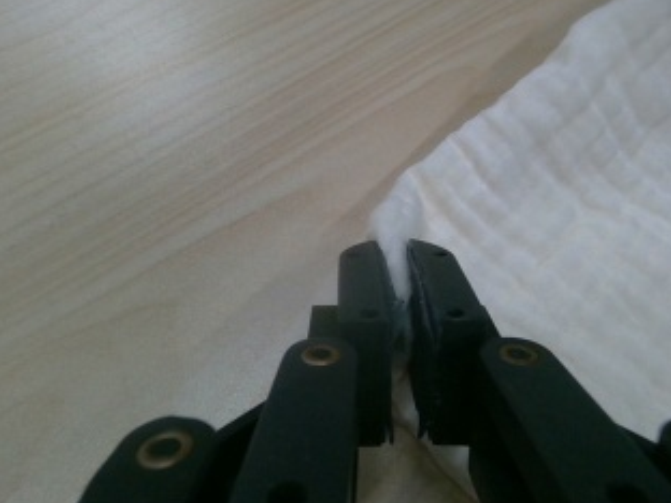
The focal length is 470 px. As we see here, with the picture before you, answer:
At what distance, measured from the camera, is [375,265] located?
8.8 centimetres

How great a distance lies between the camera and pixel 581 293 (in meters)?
0.100

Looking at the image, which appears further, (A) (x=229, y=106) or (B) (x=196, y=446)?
(A) (x=229, y=106)

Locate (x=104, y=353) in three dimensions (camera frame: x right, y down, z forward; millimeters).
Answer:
(-53, 23, 107)

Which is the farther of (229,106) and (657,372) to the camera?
(229,106)

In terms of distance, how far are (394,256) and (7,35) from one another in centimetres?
15.0

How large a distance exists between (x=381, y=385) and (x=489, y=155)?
0.074 meters

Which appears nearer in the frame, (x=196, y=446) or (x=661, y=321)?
(x=196, y=446)

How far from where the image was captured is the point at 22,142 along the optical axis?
0.438 feet

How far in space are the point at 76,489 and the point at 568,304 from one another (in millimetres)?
109

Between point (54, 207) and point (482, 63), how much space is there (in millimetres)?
142

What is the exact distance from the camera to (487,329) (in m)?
0.072

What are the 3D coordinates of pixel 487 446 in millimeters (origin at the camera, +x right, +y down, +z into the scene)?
(22, 29, 68)

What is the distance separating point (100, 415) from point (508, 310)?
0.296 feet

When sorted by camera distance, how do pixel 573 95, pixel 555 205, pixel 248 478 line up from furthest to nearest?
pixel 573 95 > pixel 555 205 > pixel 248 478

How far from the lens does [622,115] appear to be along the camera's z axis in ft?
0.464

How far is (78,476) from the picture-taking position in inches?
3.76

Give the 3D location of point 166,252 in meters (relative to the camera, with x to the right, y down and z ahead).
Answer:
(-0.043, 0.000, 0.120)

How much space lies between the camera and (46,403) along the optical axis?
0.333 feet

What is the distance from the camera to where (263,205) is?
5.05 inches

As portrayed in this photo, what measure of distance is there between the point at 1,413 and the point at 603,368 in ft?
0.415

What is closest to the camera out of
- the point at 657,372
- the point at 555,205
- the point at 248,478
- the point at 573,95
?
the point at 248,478

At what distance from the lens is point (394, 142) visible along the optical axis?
0.464ft
